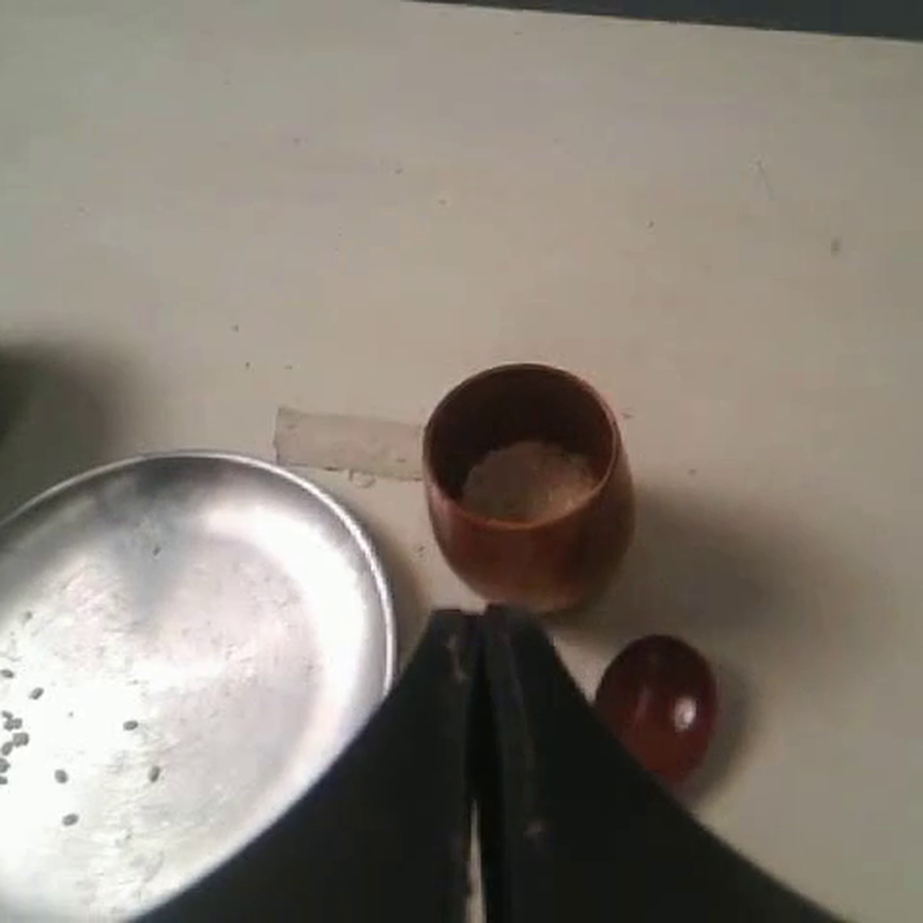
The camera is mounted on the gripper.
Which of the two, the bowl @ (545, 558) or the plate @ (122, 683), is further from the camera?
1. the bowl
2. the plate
2. the plate
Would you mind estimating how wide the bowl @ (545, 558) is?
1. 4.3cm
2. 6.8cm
2. 6.8cm
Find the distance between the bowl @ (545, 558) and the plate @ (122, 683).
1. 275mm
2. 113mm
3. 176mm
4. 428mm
3. 176mm
